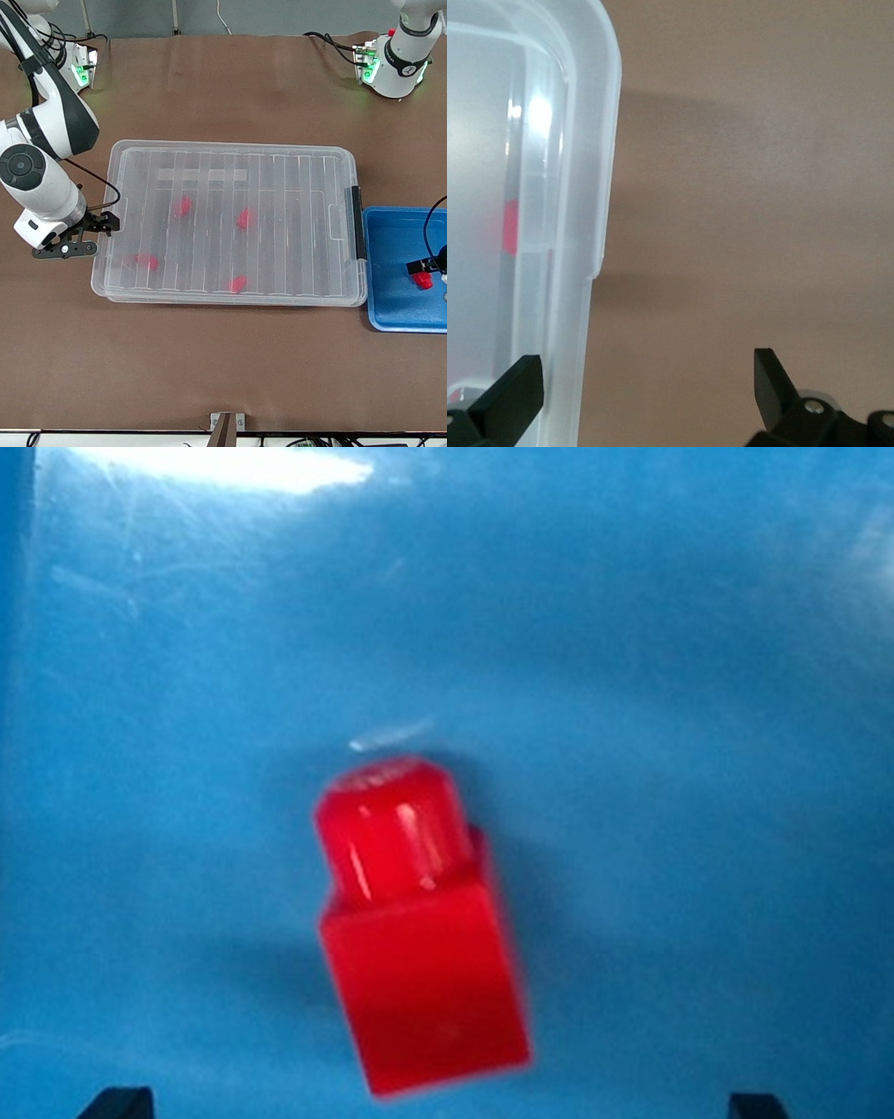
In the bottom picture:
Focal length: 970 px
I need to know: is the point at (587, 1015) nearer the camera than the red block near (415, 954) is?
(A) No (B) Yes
(A)

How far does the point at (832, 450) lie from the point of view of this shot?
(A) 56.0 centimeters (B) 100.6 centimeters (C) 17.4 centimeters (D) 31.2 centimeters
(C)

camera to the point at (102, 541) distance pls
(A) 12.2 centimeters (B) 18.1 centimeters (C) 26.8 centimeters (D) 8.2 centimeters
(B)

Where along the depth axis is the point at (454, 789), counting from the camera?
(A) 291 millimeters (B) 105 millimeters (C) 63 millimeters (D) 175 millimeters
(D)

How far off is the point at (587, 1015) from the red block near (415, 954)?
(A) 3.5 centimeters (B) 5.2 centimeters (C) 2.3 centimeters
(B)

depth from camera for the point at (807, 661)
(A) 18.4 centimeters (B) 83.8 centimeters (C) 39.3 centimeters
(A)

